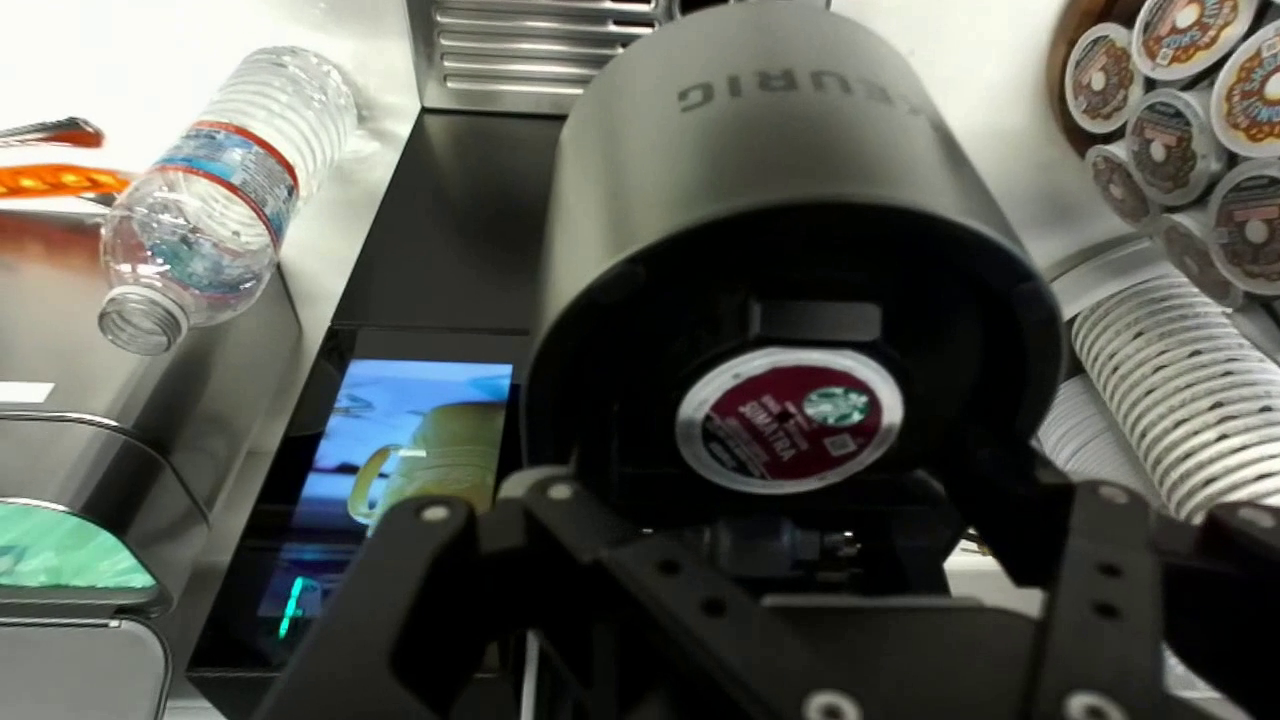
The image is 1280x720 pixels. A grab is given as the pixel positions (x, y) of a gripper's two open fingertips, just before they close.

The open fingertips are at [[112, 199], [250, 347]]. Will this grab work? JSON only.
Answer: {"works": false, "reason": "slips"}

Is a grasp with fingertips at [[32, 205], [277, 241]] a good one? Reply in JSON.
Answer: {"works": false, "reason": "slips"}

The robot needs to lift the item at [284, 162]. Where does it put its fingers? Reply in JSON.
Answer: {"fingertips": [[53, 263], [283, 291]]}

